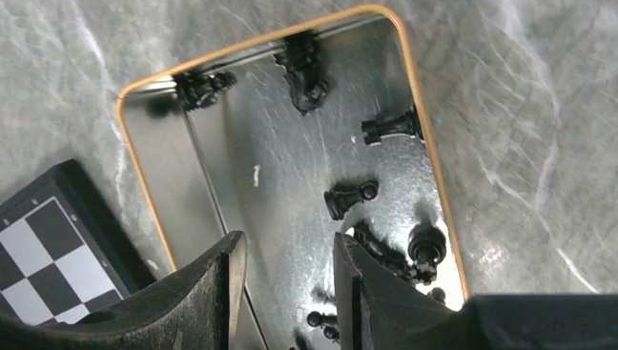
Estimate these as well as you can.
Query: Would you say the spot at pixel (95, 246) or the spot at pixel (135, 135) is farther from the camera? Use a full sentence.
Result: In terms of distance to the camera, between the spot at pixel (95, 246) and the spot at pixel (135, 135) the larger belongs to the spot at pixel (95, 246).
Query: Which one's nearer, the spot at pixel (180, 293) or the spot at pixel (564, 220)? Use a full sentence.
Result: Out of the spot at pixel (180, 293) and the spot at pixel (564, 220), closest to the camera is the spot at pixel (180, 293).
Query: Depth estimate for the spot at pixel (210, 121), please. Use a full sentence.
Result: From the viewpoint of this photo, the spot at pixel (210, 121) is 8.2 in away.
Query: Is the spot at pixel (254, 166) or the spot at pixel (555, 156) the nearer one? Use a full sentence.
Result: Between the spot at pixel (254, 166) and the spot at pixel (555, 156), the one that comes first in depth is the spot at pixel (555, 156).
